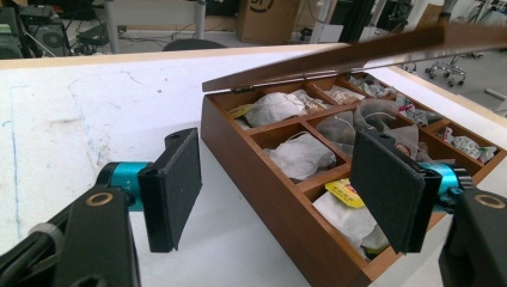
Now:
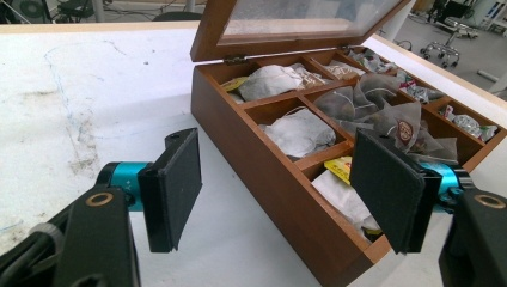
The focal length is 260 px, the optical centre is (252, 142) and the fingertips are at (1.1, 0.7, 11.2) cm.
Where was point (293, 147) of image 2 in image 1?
[295, 170]
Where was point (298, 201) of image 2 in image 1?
[300, 221]
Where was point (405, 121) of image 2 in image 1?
[402, 144]
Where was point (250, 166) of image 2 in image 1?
[255, 188]
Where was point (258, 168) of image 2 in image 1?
[263, 189]
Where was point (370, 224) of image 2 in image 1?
[369, 243]
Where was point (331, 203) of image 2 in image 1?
[331, 223]
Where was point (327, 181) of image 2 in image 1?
[327, 202]
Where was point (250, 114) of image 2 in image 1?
[255, 139]
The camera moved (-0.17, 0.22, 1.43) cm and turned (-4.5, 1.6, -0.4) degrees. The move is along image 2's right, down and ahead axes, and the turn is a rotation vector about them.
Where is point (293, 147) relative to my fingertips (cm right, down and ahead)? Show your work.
Same point in image 1: (295, 170)
Lens distortion: small
Corrected for the turn = (295, 170) rotated by (4.5, -1.6, 0.4) degrees = (287, 150)
Disparity in x = 287 - 293 = -6 px, too small to triangulate
Depth ≈ 17.0 cm
Right of the camera = (x - centre x) · depth / focal length = (293 - 252) · 17.0 / 260 = 2.7 cm
Down from the camera = (y - centre y) · depth / focal length = (147 - 142) · 17.0 / 260 = 0.3 cm
Offset = (right, down, depth) - fingertips = (2.7, 0.3, 17.0) - (1.1, 0.7, 11.2) = (1.6, -0.4, 5.8) cm
Between the fingers? no
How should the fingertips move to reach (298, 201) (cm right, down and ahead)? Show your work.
Same point in image 1: (300, 221)
Lens distortion: small
Corrected for the turn = (300, 221) rotated by (4.5, -1.6, 0.4) degrees = (291, 199)
Disparity in x = 291 - 298 = -7 px, too small to triangulate
Depth ≈ 15.4 cm
Right of the camera = (x - centre x) · depth / focal length = (298 - 252) · 15.4 / 260 = 2.7 cm
Down from the camera = (y - centre y) · depth / focal length = (201 - 142) · 15.4 / 260 = 3.5 cm
Offset = (right, down, depth) - fingertips = (2.7, 3.5, 15.4) - (1.1, 0.7, 11.2) = (1.6, 2.8, 4.2) cm
Between the fingers? no
